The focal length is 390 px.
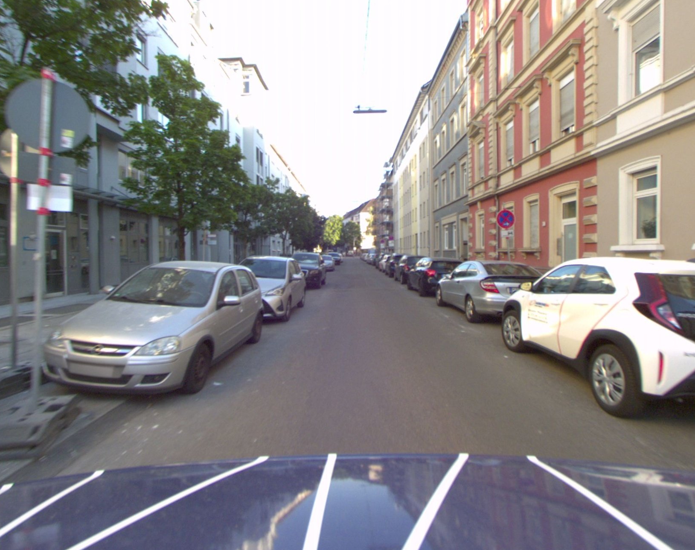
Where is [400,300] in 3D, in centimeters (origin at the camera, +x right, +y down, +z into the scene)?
(176, 86, 1338)

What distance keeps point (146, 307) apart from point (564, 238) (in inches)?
513

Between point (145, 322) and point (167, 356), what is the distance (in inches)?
29.2

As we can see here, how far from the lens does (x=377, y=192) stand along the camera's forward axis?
67864mm

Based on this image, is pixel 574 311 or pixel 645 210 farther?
pixel 645 210

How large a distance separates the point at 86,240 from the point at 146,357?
1497 centimetres

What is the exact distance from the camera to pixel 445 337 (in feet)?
25.2

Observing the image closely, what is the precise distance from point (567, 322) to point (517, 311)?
5.00 feet

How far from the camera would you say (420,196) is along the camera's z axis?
37542 mm

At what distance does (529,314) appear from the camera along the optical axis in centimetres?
557

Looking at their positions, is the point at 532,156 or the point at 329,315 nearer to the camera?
the point at 329,315

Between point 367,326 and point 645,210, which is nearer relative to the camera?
point 367,326

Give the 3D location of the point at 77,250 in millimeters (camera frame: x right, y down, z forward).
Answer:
(-11284, -1008, 15632)

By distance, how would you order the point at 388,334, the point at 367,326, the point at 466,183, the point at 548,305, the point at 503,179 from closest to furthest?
the point at 548,305 < the point at 388,334 < the point at 367,326 < the point at 503,179 < the point at 466,183

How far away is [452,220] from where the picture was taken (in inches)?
1052

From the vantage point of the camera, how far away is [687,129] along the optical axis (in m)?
8.11

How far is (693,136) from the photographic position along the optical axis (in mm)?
8038

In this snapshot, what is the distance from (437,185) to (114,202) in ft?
76.7

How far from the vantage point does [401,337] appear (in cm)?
757

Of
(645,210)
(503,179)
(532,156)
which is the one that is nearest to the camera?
(645,210)

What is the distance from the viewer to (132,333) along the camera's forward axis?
416 centimetres

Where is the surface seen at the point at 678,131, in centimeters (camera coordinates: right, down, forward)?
(693, -303, 836)

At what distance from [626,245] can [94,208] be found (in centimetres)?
1637
